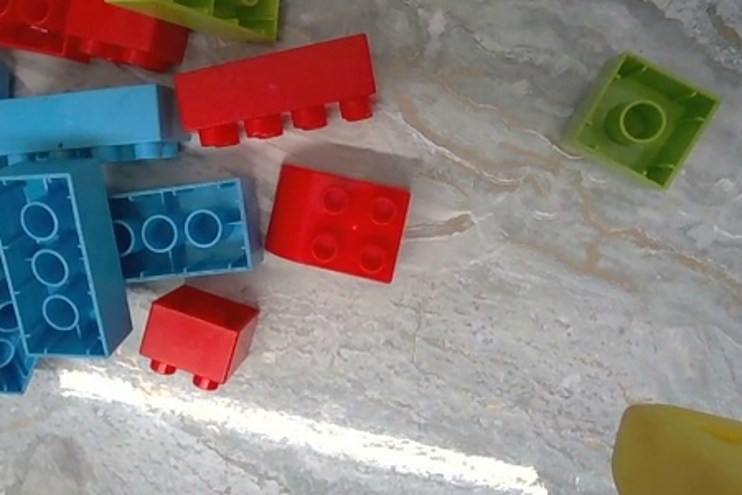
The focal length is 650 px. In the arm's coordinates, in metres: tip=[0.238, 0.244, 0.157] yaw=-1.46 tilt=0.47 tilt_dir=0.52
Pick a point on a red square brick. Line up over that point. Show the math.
Red square brick: at (338, 221)
Going straight down, the gripper lands at: (374, 289)
Offset right in the image ≈ -0.010 m
Offset up in the image ≈ 0.026 m
Image right, in the arm's axes = (cos(yaw), sin(yaw)) = (cos(-1.46), sin(-1.46)) = (0.111, -0.994)
Image up, in the arm's axes = (-sin(yaw), cos(yaw)) = (0.994, 0.111)
Move = offset right × image right + offset up × image up = -0.010 × (0.111, -0.994) + 0.026 × (0.994, 0.111) = (0.025, 0.013) m
Target = tip + move = (0.238, 0.244) + (0.025, 0.013) = (0.263, 0.257) m
Distance to move = √(0.025² + 0.013²) = 0.028 m
Lined up before moving (within 0.02 m)? 0.028 ≥ 0.02, so no
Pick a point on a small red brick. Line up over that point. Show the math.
Small red brick: at (197, 335)
Going straight down, the gripper lands at: (374, 289)
Offset right in the image ≈ -0.057 m
Offset up in the image ≈ -0.011 m
Image right, in the arm's axes = (cos(yaw), sin(yaw)) = (cos(-1.46), sin(-1.46)) = (0.111, -0.994)
Image up, in the arm's axes = (-sin(yaw), cos(yaw)) = (0.994, 0.111)
Move = offset right × image right + offset up × image up = -0.057 × (0.111, -0.994) + (-0.011) × (0.994, 0.111) = (-0.017, 0.055) m
Target = tip + move = (0.238, 0.244) + (-0.017, 0.055) = (0.221, 0.299) m
Distance to move = √((-0.017)² + 0.055²) = 0.058 m
Lined up before moving (within 0.02 m)? 0.058 ≥ 0.02, so no
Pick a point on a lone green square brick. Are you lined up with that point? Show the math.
Lone green square brick: at (642, 117)
Going straight down, the gripper lands at: (374, 289)
Offset right in the image ≈ 0.085 m
Offset up in the image ≈ 0.058 m
Image right, in the arm's axes = (cos(yaw), sin(yaw)) = (cos(-1.46), sin(-1.46)) = (0.111, -0.994)
Image up, in the arm's axes = (-sin(yaw), cos(yaw)) = (0.994, 0.111)
Move = offset right × image right + offset up × image up = 0.085 × (0.111, -0.994) + 0.058 × (0.994, 0.111) = (0.067, -0.078) m
Target = tip + move = (0.238, 0.244) + (0.067, -0.078) = (0.305, 0.166) m
Distance to move = √(0.067² + (-0.078)²) = 0.103 m
Lined up (within 0.02 m)? 0.103 ≥ 0.02, so no
